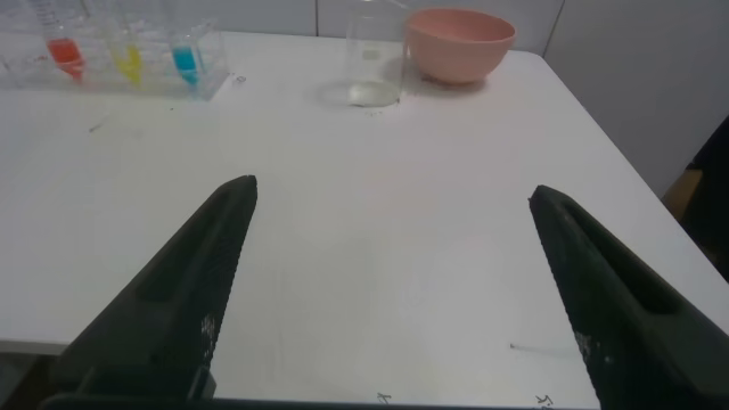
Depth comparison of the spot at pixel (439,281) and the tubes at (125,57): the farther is the tubes at (125,57).
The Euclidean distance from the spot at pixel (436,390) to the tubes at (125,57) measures 50.4 centimeters.
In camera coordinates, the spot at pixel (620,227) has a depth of 32.7 centimeters.
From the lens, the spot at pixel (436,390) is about 21.8 centimeters away.
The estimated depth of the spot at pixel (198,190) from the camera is 33.3 centimeters.
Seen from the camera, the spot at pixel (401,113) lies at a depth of 45.2 centimeters.
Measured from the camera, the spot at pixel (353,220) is 31.6 centimeters away.
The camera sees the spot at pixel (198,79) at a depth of 45.3 centimeters.
